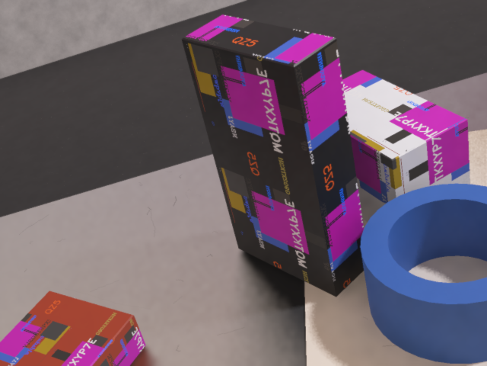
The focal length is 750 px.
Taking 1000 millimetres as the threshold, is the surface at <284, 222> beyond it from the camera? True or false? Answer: false
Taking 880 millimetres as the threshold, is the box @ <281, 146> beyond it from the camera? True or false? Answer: false
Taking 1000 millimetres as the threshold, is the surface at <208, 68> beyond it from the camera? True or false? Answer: false
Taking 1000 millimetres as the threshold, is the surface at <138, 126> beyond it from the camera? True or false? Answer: true
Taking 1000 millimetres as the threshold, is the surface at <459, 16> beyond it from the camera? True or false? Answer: true
